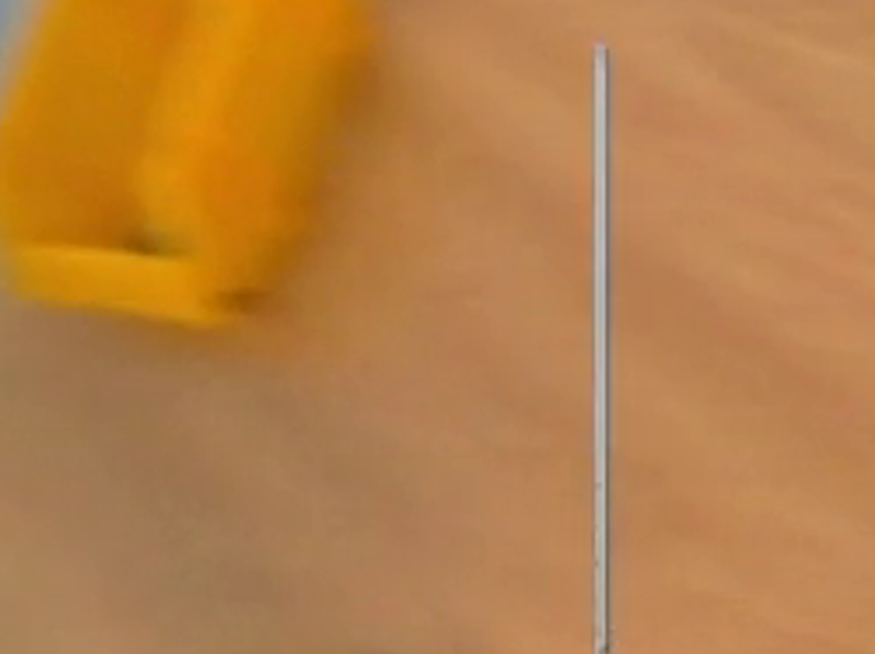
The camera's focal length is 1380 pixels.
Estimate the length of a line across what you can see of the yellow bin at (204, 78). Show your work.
Real size ≈ 14.0 cm
Edge pixels: (15, 40), (322, 147)
Size in pixels = sqrt((322 - 15)^2 + (147 - 40)^2) = 325 px
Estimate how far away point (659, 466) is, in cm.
48.7
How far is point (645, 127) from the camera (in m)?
0.536
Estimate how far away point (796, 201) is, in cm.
49.8
